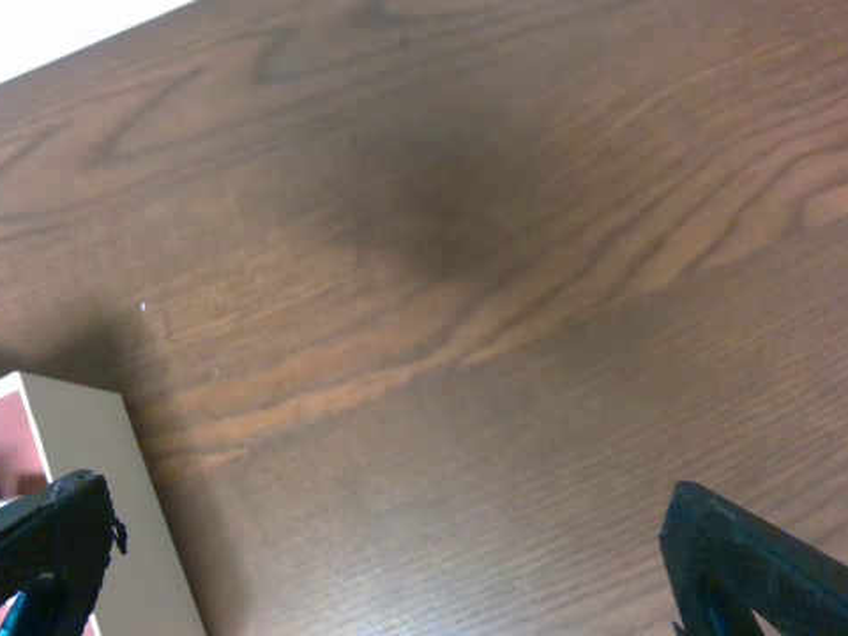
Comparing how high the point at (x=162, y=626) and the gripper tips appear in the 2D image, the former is lower.
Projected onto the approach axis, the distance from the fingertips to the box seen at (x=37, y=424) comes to 15.8 cm.
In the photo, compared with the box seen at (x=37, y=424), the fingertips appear lower.
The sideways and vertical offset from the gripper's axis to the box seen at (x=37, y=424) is 16.8 cm left and 9.3 cm down.
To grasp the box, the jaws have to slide left.
